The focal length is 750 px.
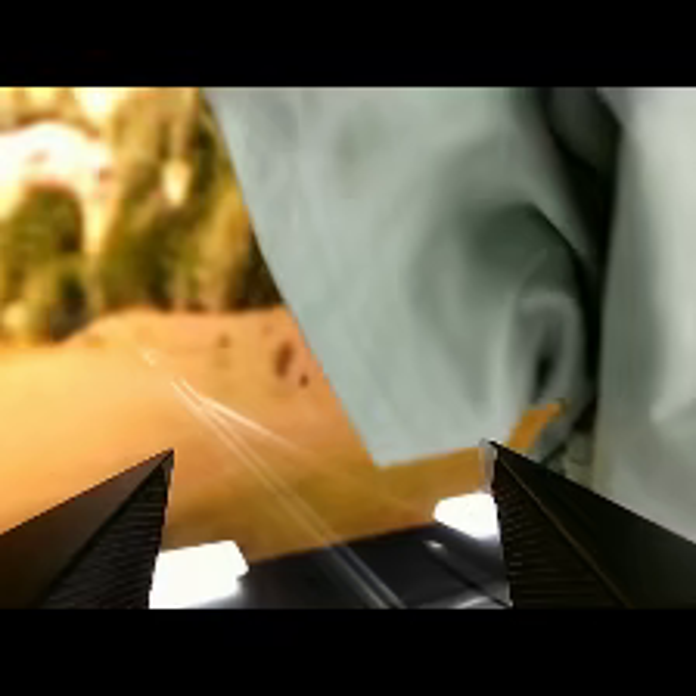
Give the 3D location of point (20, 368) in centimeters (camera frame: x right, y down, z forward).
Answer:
(-9.3, 0.3, 22.6)

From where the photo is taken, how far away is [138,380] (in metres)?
0.25

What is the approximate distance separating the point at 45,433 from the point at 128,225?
0.07 m

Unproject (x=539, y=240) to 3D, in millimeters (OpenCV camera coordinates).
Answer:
(65, -36, 228)

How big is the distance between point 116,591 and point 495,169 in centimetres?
16.4

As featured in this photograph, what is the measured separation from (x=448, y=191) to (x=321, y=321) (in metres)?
0.06

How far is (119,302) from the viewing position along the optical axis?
0.766 ft

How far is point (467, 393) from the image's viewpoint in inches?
9.42

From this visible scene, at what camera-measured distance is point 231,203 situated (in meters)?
0.24

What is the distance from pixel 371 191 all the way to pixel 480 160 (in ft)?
0.11

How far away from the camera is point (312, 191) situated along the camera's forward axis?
0.22 m

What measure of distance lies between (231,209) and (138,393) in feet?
0.23

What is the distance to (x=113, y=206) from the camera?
0.22 meters

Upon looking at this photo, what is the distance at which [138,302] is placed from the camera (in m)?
0.24

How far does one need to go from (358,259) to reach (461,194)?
0.04 meters

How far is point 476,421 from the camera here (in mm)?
243

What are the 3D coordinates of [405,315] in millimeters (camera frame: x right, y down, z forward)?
(25, -14, 231)

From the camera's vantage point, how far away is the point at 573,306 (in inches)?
9.10
